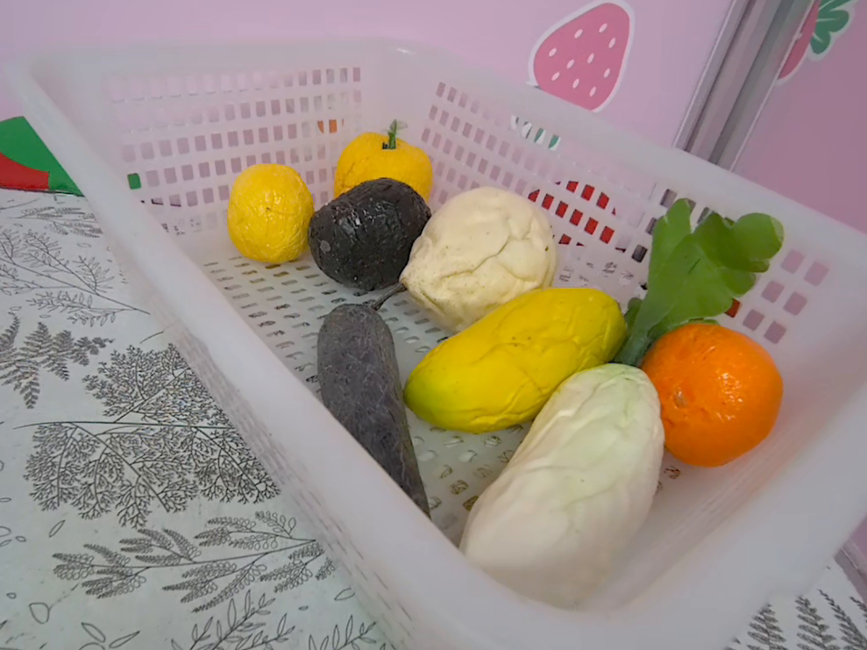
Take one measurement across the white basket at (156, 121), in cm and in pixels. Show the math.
Real span ≈ 22.5 cm
Opposite edges: (99, 219), (840, 543)
Span in pixels = sqrt((840 - 99)^2 + (543 - 219)^2) = 809 px
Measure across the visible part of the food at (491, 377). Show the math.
Real span ≈ 10.3 cm
Opposite edges: (424, 419), (615, 301)
Span in pixels = sqrt((615 - 424)^2 + (419 - 301)^2) = 225 px
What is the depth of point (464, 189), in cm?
38.6
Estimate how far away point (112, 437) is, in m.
0.254
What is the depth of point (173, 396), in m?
0.277
